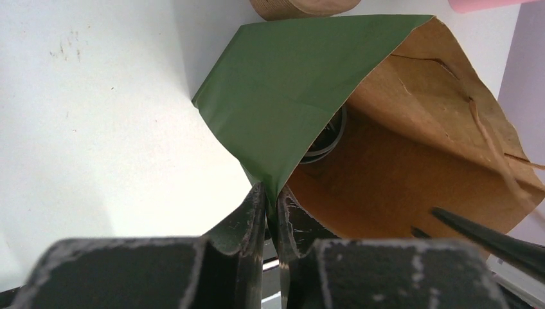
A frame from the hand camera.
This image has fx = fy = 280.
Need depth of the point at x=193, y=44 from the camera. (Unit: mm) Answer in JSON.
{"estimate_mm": 324}
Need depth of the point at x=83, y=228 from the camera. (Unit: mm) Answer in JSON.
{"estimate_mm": 329}
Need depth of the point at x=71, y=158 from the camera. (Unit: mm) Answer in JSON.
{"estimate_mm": 302}
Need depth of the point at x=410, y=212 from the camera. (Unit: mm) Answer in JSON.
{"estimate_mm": 282}
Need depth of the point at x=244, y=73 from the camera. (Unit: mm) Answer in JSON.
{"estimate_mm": 242}
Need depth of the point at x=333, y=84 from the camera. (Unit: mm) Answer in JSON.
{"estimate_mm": 140}
